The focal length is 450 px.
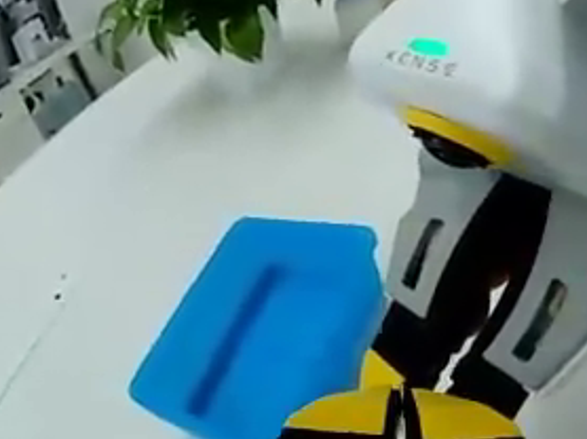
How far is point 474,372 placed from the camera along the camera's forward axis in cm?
13.6

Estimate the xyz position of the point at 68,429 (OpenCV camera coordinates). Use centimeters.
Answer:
(-20.9, 18.5, 32.8)

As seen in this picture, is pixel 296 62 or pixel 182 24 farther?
pixel 296 62

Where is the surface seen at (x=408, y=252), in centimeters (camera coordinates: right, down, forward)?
(4.1, 1.2, 15.8)

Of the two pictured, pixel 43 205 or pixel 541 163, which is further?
pixel 43 205

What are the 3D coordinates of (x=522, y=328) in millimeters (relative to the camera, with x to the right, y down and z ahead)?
(69, 36, 124)

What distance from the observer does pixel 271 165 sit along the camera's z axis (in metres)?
0.512

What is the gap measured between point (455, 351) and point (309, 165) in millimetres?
347

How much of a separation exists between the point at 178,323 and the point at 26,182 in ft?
2.302

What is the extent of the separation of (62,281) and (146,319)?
17.6cm

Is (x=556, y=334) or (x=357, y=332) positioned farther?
(x=357, y=332)

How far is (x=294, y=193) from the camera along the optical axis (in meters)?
0.459

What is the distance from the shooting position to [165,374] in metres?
0.290

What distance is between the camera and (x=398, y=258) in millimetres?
163

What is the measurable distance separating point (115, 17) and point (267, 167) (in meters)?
0.367

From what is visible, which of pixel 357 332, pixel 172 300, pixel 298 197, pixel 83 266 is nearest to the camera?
pixel 357 332

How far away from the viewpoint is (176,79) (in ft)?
2.945

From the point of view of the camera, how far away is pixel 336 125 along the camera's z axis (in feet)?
1.741

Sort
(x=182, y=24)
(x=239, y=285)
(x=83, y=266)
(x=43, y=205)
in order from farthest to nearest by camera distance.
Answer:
(x=43, y=205)
(x=182, y=24)
(x=83, y=266)
(x=239, y=285)

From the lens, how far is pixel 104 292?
0.449 meters

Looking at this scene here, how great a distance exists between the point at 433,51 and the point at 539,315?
9.0 centimetres

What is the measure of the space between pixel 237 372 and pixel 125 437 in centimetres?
11.3

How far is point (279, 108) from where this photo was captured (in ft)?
2.020
